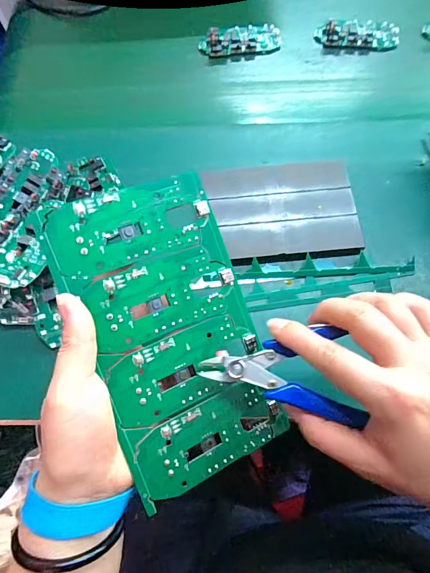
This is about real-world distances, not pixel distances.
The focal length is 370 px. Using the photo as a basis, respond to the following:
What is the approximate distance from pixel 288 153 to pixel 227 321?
225 millimetres

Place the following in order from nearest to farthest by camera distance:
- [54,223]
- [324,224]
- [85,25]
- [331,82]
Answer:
[54,223] → [324,224] → [331,82] → [85,25]

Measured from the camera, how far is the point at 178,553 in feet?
1.320

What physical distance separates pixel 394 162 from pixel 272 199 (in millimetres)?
135

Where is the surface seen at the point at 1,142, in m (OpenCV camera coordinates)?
(-0.202, -0.137, 0.354)

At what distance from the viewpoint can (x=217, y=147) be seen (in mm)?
396

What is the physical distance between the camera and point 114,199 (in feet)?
0.756

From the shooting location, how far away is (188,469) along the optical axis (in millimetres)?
235

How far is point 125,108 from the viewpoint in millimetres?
420

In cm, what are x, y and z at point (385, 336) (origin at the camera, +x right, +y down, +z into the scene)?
(9.2, 2.7, 20.3)

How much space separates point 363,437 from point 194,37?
47.4 cm

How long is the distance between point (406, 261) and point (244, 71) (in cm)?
28.4

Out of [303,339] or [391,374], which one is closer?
[391,374]

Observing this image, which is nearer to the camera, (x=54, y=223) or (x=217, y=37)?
(x=54, y=223)

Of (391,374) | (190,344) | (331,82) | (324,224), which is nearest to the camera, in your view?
(391,374)

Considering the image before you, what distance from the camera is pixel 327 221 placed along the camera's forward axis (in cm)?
34.6

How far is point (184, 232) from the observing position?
0.806 ft

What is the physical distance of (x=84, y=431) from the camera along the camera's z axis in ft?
0.632

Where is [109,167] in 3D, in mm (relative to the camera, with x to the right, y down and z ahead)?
(-107, -121, 379)

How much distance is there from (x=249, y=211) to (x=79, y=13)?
1.268ft

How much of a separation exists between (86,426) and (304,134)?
35.1 centimetres

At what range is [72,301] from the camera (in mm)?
205

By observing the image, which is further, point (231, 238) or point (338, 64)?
point (338, 64)
